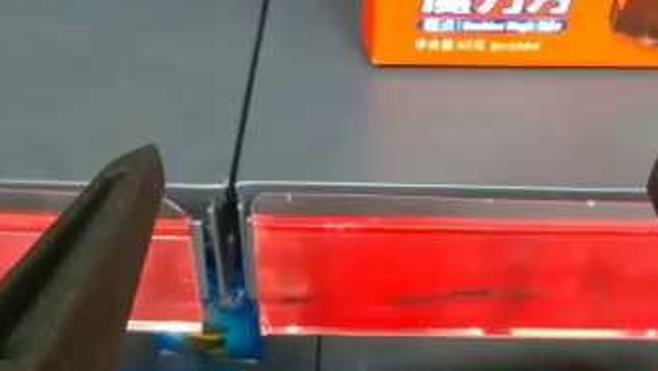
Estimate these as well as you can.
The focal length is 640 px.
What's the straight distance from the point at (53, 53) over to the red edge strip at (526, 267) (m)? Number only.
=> 0.19
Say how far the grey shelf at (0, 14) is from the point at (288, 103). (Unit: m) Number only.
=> 0.13
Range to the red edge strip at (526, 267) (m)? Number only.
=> 0.20
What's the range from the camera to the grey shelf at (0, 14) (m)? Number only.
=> 0.26
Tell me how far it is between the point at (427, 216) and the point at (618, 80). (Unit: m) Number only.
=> 0.09
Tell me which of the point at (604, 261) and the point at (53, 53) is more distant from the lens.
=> point at (53, 53)
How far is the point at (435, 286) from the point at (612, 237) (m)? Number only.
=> 0.06
